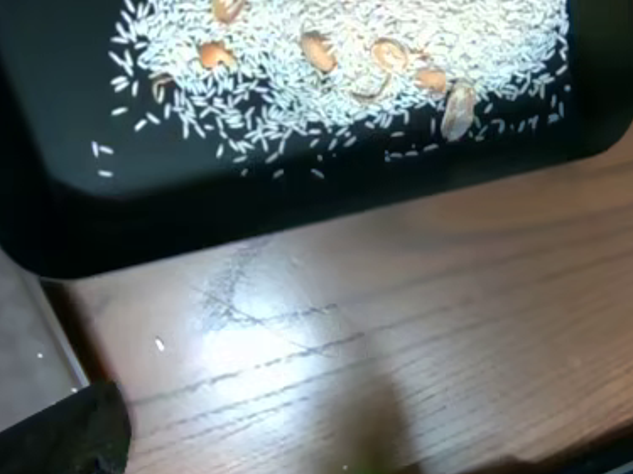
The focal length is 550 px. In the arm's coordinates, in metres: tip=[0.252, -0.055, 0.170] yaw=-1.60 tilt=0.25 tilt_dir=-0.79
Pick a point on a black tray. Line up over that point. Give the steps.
Black tray: at (14, 63)
Going straight down, the gripper lands at: (326, 218)
Error right in the picture ≈ -0.129 m
Error up in the picture ≈ 0.066 m
Picture right, in the arm's axes = (cos(yaw), sin(yaw)) = (cos(-1.60), sin(-1.60)) = (-0.029, -1.000)
Picture up, in the arm's axes = (-sin(yaw), cos(yaw)) = (1.000, -0.029)
Move = error right · picture right + error up · picture up = -0.129 · (-0.029, -1.000) + 0.066 · (1.000, -0.029) = (0.070, 0.127) m
Target = tip + move = (0.252, -0.055) + (0.070, 0.127) = (0.322, 0.072) m
Length of the move = √(0.070² + 0.127²) = 0.145 m
Lined up before moving (within 0.02 m)? 0.145 ≥ 0.02, so no
